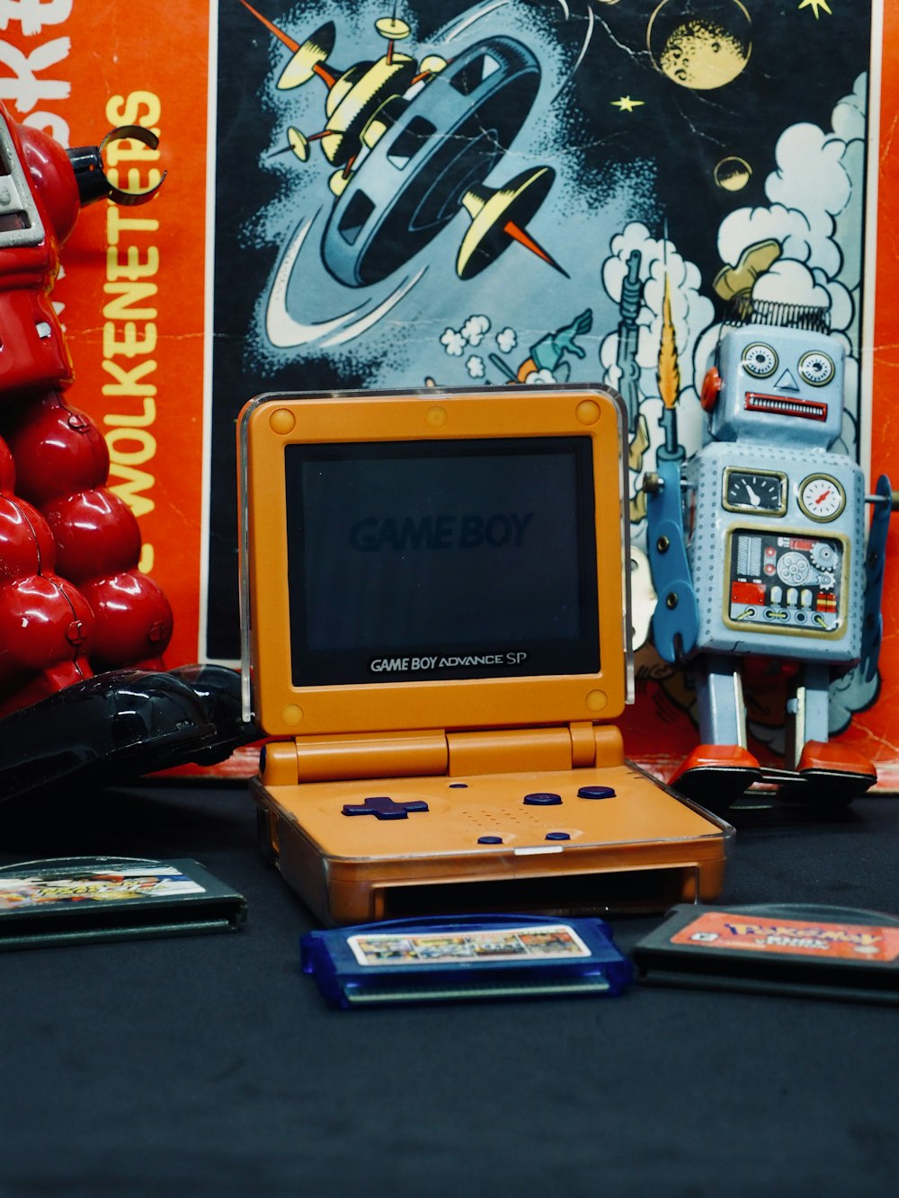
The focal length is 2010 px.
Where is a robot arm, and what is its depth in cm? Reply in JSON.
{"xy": [671, 564], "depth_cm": 50.4}
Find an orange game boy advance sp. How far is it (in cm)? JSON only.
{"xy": [451, 657], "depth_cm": 43.7}
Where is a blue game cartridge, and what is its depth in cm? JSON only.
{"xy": [466, 959], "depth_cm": 33.8}
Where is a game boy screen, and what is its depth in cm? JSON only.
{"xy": [441, 560], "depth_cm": 43.9}
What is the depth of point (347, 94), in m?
0.540
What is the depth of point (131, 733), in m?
0.411
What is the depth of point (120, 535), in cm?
49.0
